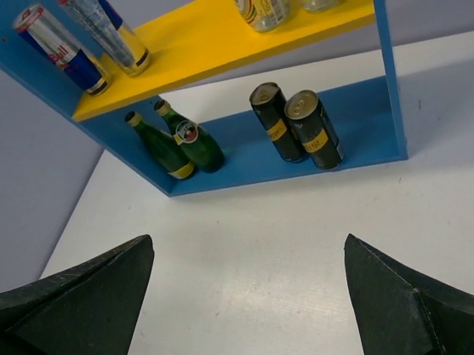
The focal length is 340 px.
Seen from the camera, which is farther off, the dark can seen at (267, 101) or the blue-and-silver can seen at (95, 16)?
The dark can.
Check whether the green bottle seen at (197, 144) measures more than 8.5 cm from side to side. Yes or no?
No.
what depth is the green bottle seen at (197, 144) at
65.8 cm.
